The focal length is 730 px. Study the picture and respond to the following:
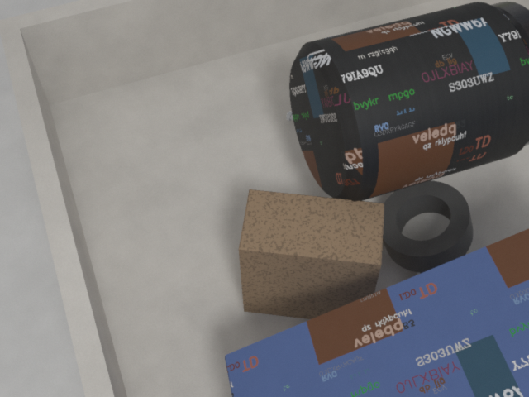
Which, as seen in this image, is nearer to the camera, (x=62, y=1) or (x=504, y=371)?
(x=504, y=371)

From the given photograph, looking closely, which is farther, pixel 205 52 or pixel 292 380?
pixel 205 52

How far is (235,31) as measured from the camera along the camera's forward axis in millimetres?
524

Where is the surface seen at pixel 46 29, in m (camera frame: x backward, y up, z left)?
(-0.466, 0.107, 0.138)

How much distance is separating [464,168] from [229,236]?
0.489 ft

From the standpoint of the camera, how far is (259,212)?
1.236 feet

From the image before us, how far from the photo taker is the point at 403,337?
1.020 ft

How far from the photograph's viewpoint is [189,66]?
0.536m

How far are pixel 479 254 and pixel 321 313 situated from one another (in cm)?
12.0

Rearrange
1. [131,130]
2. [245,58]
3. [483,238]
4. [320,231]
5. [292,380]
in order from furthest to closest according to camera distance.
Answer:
[245,58] → [131,130] → [483,238] → [320,231] → [292,380]

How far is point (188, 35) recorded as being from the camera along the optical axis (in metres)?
0.512

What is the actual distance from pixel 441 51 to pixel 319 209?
0.326 feet

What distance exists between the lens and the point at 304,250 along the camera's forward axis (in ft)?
1.195

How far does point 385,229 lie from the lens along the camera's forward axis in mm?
433

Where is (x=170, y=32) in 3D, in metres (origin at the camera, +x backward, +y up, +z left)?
(-0.504, 0.114, 0.065)

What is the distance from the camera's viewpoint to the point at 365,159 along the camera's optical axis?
13.91 inches

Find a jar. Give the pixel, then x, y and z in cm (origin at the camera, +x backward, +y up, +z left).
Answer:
[412, 98], at (-35.3, 4.8, -7.1)

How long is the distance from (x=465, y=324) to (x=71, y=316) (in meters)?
0.181
